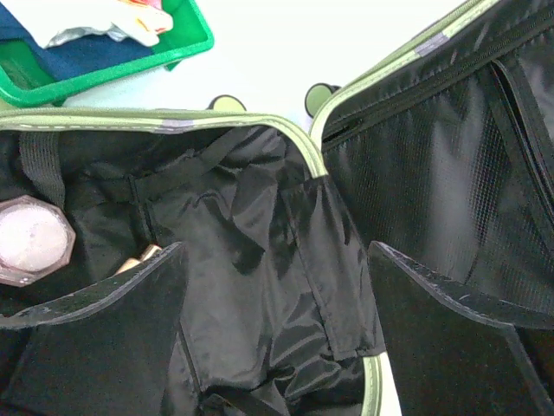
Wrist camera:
Prompt: If the gripper swept sideways toward the pink round jar, which of its sides, left or right, would the gripper reach first, as seen from the camera?
Response: right

Prompt: In a horizontally flipped print of this photo, which half, left or right, should you tell a friend to check for the pink round jar?
Response: right

